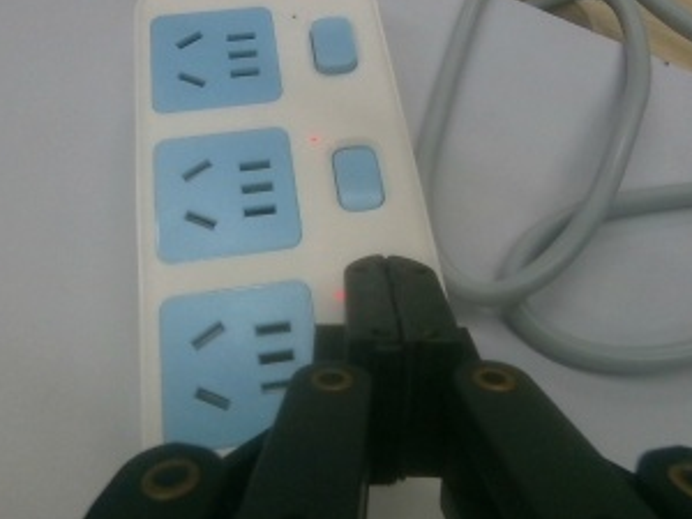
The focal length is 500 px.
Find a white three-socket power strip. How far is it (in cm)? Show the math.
Location: (257, 220)
Endpoints: (140, 220), (426, 213)
Size in the image = √((426 - 140)² + (220 - 213)²) = 286 px
True size ≈ 7.0 cm
Depth = focal length · true size / size in the image = 500 · 7.0 / 286 = 12.2 cm
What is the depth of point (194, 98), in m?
0.13
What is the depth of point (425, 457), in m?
0.08
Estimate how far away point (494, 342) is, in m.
0.14
